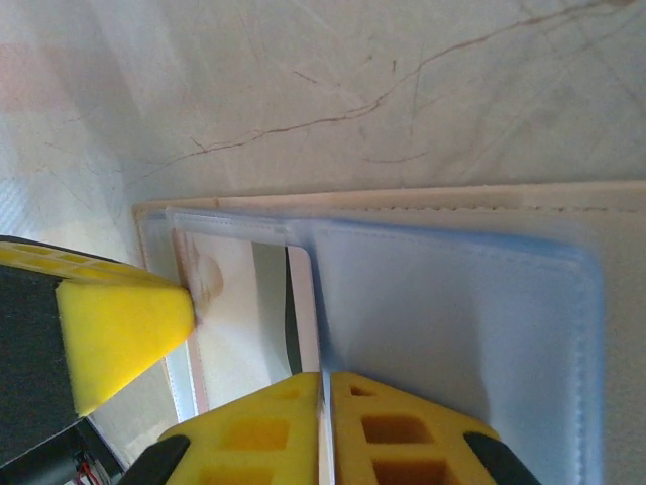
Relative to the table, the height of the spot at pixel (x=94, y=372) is 3.8 centimeters.
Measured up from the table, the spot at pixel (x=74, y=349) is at 4.1 centimeters.
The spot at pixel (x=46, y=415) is 4.9 centimeters above the table.
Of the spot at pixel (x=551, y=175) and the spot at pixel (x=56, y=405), the spot at pixel (x=551, y=175) is lower.
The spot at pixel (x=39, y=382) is 4.9 centimeters above the table.
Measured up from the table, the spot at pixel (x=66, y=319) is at 4.0 centimeters.
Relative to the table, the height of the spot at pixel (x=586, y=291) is 0.0 centimeters.
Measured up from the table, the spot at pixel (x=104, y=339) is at 3.3 centimeters.
